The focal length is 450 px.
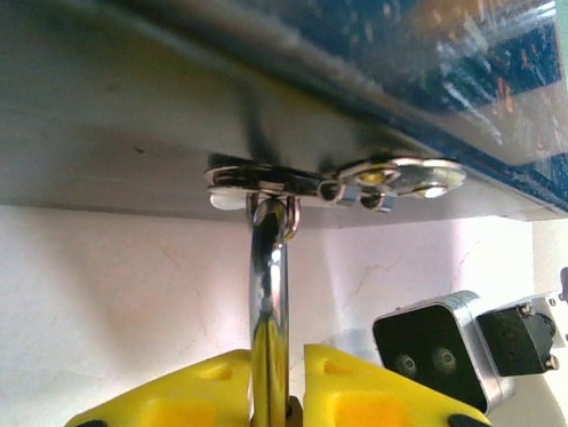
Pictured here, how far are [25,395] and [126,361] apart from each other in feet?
0.082

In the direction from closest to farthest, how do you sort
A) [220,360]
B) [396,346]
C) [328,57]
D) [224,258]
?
[328,57], [220,360], [224,258], [396,346]

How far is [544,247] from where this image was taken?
0.608m

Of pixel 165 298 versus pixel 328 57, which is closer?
pixel 328 57

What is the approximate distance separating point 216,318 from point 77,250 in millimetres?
51

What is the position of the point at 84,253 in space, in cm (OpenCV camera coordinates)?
(-4.9, 1.0, 10.9)

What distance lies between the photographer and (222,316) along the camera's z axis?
0.145 m

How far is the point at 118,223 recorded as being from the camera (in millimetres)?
116

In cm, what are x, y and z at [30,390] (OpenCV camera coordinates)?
(-5.6, 3.9, 9.8)

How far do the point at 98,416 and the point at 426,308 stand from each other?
0.137 metres

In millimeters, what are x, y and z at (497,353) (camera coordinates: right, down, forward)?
(76, 50, 164)

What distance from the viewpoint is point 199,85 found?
0.132ft

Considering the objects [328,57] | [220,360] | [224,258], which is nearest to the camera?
[328,57]

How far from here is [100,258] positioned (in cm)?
11.3

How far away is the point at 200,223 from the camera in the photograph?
139mm

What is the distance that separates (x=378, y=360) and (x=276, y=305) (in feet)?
0.554

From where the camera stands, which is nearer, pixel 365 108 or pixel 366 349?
pixel 365 108

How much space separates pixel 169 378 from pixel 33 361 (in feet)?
0.140

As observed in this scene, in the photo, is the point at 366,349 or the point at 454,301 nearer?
the point at 454,301

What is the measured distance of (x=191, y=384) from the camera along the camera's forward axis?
0.245 feet

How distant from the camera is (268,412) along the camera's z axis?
0.074 meters

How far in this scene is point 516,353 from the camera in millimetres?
160

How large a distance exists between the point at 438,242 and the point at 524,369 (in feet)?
0.485
